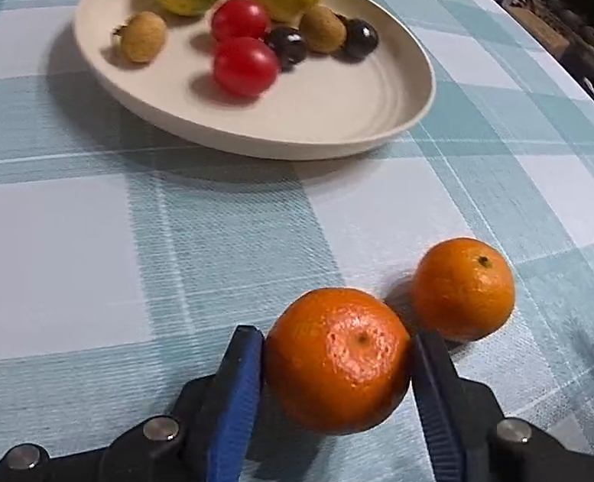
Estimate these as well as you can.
**Question:** What is the true 3D distance from the cream plate seen at (320, 122) to the surface at (275, 363)? Give it in millimetres. Return JSON.
**Answer:** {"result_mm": 174}

**Question:** distance camera the cream plate seen at (320, 122)
Give it in millimetres. Return JSON.
**Answer:** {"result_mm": 263}

**Question:** Find the depth of the surface at (250, 187). Give it in millimetres. Return JSON.
**Answer:** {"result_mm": 222}

**Question:** How far does the surface at (287, 47) lie from the point of view of this shot? Give it in millimetres. Return JSON.
**Answer:** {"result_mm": 264}

**Question:** Give an estimate of the distance between the surface at (164, 296) and the surface at (250, 187). Give it in millimetres. Return JSON.
**Answer:** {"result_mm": 72}

**Question:** Not the pixel distance, the real one: how far is the surface at (287, 47) from the surface at (153, 399)? Give it in millimetres. Return JSON.
**Answer:** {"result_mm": 208}

**Question:** Find the depth of the surface at (238, 108). Give it in millimetres. Return JSON.
**Answer:** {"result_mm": 249}

**Question:** Can you tell me which is farther away, the surface at (153, 399) or the surface at (475, 244)? Return JSON.
**Answer:** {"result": "surface at (475, 244)"}

